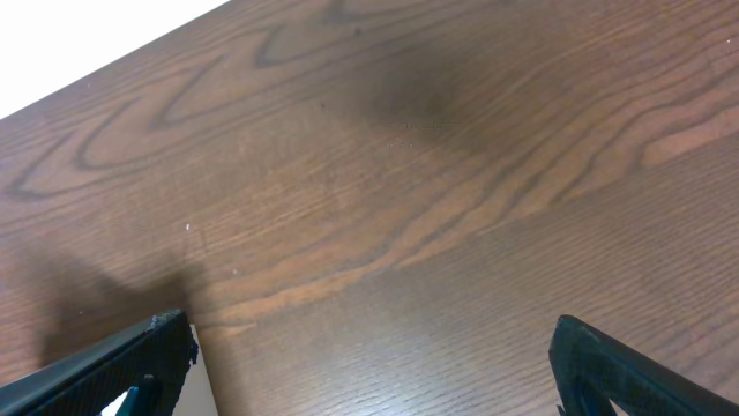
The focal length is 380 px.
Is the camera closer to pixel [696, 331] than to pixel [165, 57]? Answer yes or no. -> Yes.
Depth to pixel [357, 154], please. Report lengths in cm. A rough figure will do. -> About 36 cm.
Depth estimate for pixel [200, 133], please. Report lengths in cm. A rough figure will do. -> About 40 cm.
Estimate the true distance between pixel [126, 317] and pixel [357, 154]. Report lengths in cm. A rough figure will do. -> About 28 cm.
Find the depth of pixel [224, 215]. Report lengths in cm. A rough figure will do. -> About 37 cm.
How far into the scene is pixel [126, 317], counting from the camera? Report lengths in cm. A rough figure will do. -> About 37 cm.
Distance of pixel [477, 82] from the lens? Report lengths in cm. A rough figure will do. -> About 35 cm.
